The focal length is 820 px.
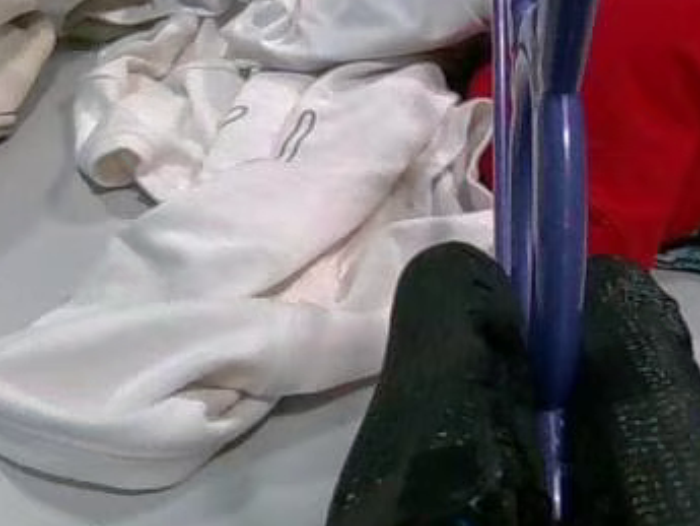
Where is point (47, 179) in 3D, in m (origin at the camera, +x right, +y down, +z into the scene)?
(-0.121, -0.034, 0.349)

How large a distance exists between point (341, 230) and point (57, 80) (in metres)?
0.225

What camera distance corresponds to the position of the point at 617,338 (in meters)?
0.070

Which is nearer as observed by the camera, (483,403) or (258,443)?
(483,403)

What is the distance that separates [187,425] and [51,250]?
121mm

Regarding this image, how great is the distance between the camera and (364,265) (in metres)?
0.268

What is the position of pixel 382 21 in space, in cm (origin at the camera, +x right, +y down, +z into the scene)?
(1.5, -10.9, 36.7)

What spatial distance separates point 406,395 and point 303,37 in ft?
1.094

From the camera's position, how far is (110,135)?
0.334 m

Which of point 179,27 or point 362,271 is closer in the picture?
point 362,271

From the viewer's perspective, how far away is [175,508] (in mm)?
217

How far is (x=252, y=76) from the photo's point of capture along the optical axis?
38.2 centimetres

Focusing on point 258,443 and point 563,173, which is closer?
point 563,173

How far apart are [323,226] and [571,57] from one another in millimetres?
213

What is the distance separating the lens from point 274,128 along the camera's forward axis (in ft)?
1.138

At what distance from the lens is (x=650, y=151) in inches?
11.69

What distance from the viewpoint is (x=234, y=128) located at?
1.141 feet

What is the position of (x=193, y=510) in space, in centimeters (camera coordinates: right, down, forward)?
(-3.8, 6.2, 21.7)

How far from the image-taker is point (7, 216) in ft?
1.060

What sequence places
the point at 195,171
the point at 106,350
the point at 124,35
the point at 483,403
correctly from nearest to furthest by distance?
1. the point at 483,403
2. the point at 106,350
3. the point at 195,171
4. the point at 124,35

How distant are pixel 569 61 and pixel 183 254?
8.15 inches

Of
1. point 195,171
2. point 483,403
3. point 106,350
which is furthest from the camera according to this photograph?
point 195,171

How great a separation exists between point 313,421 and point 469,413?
0.185 m
